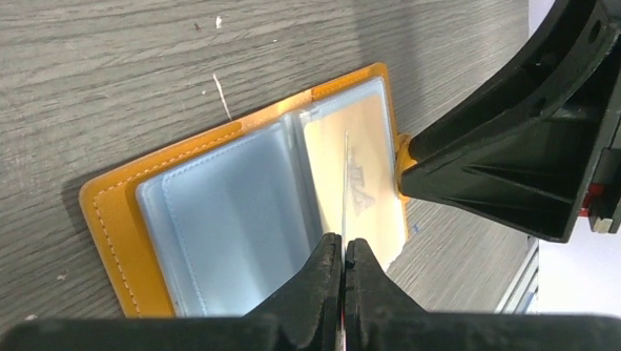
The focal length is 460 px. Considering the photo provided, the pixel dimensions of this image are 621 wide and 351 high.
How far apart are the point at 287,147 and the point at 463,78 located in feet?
0.639

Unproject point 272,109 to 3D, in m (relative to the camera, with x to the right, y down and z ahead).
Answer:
(-0.014, -0.025, 0.174)

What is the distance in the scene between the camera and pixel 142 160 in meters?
0.137

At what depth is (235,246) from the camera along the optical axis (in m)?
0.159

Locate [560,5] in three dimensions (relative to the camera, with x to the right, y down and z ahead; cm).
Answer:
(10.7, -7.3, 18.8)

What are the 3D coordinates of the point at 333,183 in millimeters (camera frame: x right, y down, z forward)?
(10, 3, 194)

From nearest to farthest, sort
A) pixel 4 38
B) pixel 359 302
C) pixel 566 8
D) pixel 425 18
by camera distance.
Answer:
pixel 359 302 → pixel 4 38 → pixel 566 8 → pixel 425 18

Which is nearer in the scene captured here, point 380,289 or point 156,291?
point 380,289

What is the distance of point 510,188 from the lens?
0.202 meters

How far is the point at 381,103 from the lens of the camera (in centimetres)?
21.1

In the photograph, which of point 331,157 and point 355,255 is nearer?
point 355,255

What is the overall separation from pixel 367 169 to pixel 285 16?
0.076 metres

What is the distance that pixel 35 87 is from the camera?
0.118 meters

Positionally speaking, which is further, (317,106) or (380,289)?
(317,106)

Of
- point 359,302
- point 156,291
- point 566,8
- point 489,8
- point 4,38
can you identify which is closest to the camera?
point 359,302

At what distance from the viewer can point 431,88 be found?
0.918ft

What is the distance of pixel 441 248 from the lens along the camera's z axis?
1.030 feet

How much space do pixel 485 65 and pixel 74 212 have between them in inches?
12.34

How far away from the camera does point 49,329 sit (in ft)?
0.115

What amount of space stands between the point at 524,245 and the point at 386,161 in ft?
1.145

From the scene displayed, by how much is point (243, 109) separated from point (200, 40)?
0.028 m

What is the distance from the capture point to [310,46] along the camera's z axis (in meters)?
0.192

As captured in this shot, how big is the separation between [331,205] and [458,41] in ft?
0.580
